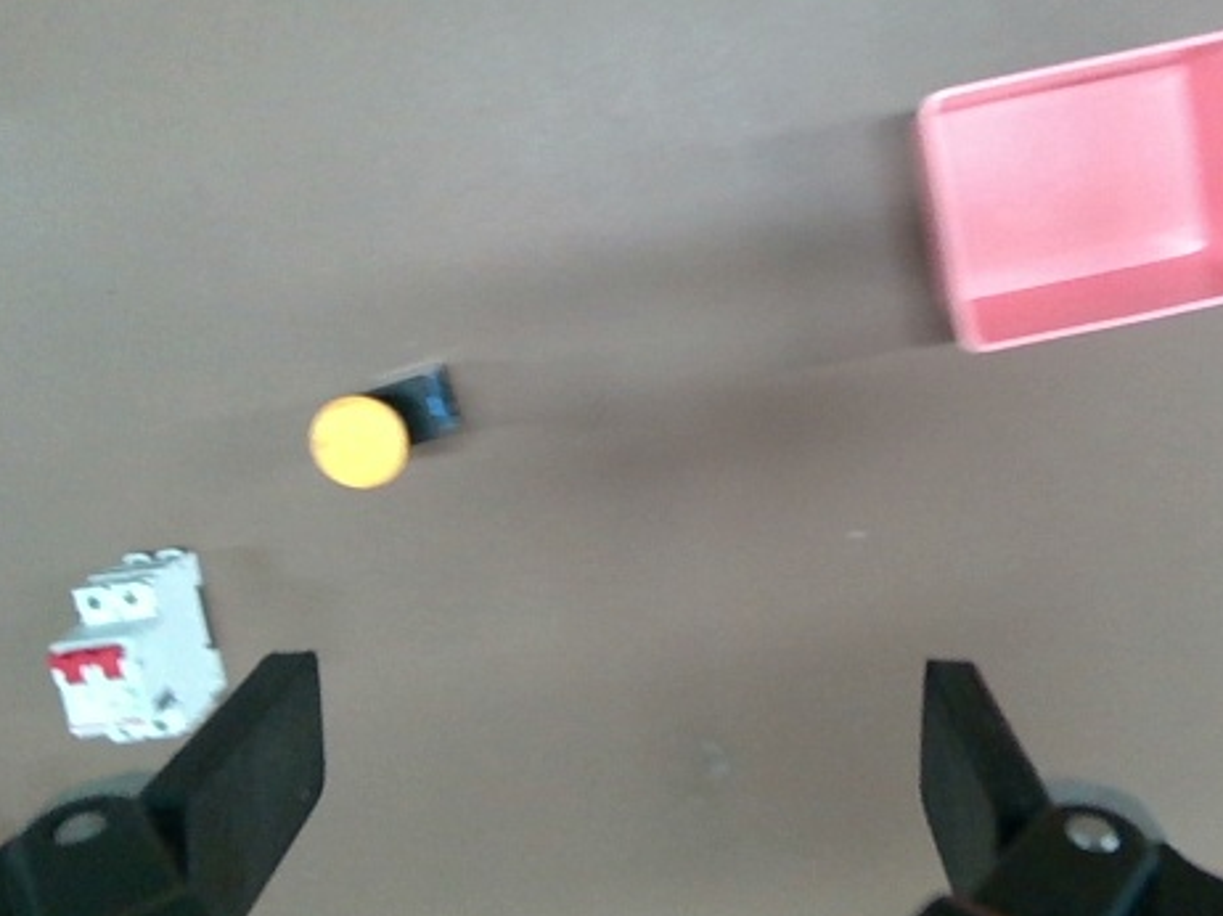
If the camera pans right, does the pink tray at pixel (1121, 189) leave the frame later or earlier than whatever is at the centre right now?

Later.

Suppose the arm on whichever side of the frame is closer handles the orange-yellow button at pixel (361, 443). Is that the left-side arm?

Yes.

